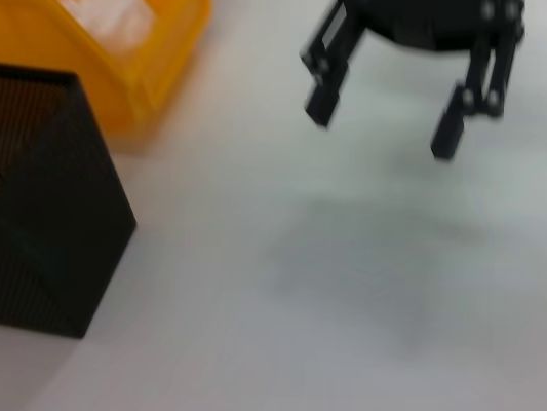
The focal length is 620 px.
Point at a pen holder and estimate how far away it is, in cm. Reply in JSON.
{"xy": [40, 217], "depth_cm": 25.2}
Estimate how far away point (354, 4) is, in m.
0.274
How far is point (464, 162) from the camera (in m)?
0.374
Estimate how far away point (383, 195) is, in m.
0.359
